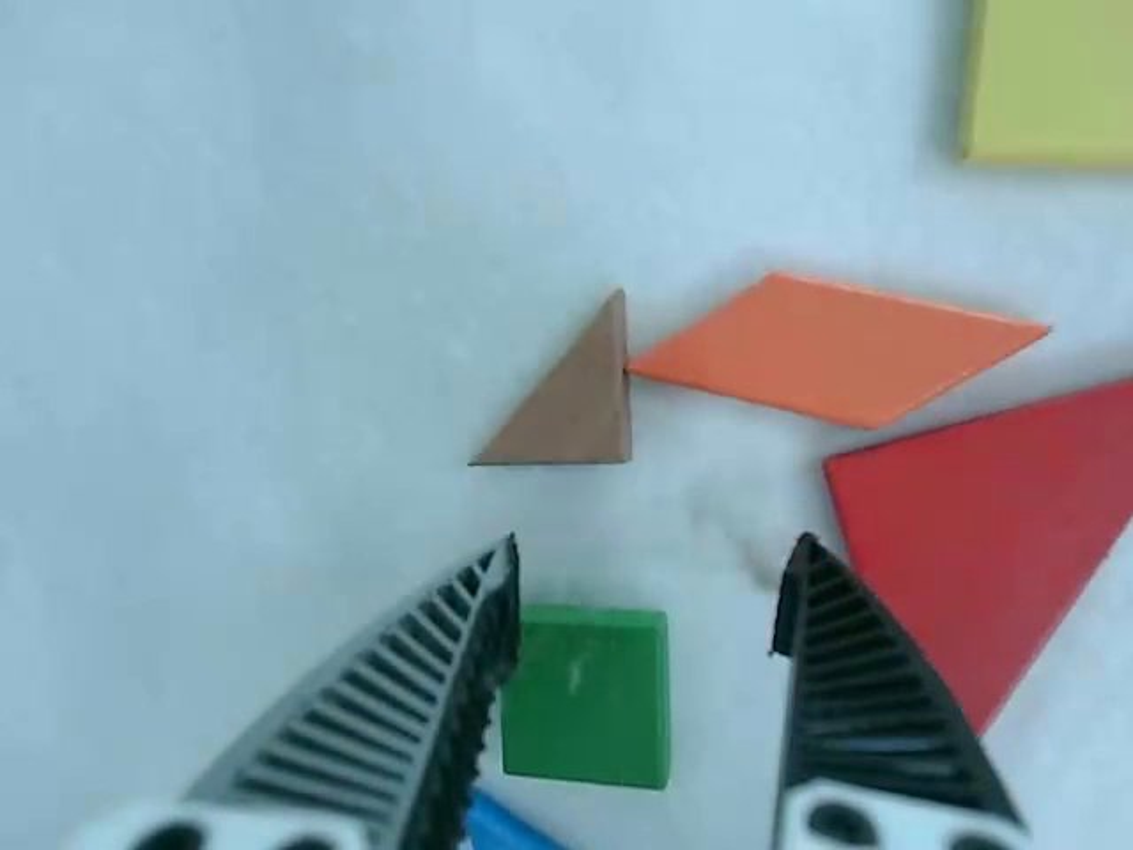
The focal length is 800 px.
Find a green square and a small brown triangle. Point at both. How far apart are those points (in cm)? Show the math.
Green square: pixel (588, 695), depth ≈ 16.6 cm
Small brown triangle: pixel (578, 397), depth ≈ 16.6 cm
Difference in the image plane ≈ 6.2 cm
Depth difference = 16.6 - 16.6 = 0.0 cm
Straight-line distance = √(difference in the image plane² + depth difference²) = √(6.2² + 0.0²) = 6.2 cm
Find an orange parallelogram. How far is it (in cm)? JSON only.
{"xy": [834, 346], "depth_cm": 14.9}
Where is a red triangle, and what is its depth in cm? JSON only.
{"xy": [985, 521], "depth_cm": 14.4}
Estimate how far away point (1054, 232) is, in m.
0.145
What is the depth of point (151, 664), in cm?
20.3
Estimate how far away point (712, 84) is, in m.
0.159
